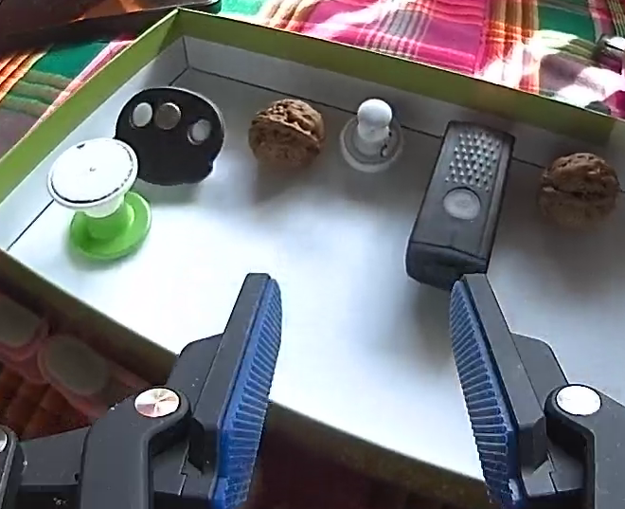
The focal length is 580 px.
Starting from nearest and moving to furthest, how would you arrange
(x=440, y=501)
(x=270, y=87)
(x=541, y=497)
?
(x=541, y=497)
(x=440, y=501)
(x=270, y=87)

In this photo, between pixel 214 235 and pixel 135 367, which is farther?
pixel 214 235

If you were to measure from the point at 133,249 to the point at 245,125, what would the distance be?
0.257 feet

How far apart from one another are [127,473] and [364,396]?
0.11 metres

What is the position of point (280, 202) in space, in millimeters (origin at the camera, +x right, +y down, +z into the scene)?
(-12, -20, 224)

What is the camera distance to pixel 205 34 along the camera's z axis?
0.26m

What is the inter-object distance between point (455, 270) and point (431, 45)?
15.5 cm

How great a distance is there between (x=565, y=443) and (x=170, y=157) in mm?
188

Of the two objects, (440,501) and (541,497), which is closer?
(541,497)

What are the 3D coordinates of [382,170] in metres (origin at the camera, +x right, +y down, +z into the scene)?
(0.027, -0.033, 0.225)

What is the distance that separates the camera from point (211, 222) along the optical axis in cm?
22.0

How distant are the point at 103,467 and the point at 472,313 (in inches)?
2.76

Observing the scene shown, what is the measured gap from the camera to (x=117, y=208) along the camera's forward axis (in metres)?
0.21

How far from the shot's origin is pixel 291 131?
0.22 m

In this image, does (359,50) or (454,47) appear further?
(454,47)

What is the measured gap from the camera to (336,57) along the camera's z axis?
0.23 m

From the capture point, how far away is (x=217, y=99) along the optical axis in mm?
264

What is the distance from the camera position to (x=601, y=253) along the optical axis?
0.20m

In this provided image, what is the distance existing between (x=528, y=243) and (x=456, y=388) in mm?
65

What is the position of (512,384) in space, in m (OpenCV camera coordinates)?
(0.030, 0.021, 0.085)

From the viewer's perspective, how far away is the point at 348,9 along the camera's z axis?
310 millimetres

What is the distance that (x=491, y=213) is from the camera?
19.0 cm

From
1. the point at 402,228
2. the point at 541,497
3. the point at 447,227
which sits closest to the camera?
the point at 541,497
